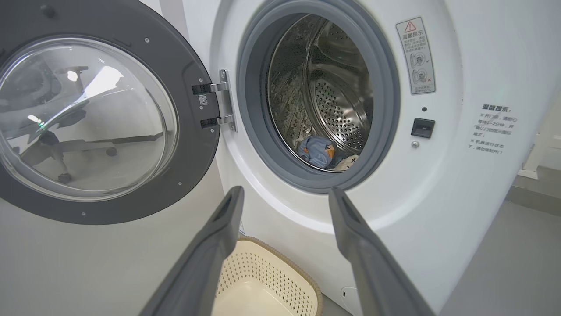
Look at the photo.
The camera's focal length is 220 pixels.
I need the actual distance from the point at (139, 174) to the point at (53, 281), not the on-screen one. Give it in inches. Round it. Tell me briefly.
=> Roughly 18 inches in a straight line.
the depth at the point at (474, 200) (inches)? Round it. Tell me briefly.
=> Estimated at 9 inches.
For this image, is the point at (392, 127) less than 20 inches away from the camera? (yes/no)
=> Yes.
What is the depth value of the point at (139, 174) (inches)? Round it. Tell me briefly.
=> 18 inches, roughly.
Compare the point at (85, 15) with the point at (497, 13): which one is closer to the camera? Answer in a sentence.
=> That's the point at (497, 13).
The point at (53, 281) vs the point at (427, 244), which is nearer the lens? Answer in a sentence.
=> The point at (427, 244) is closer.
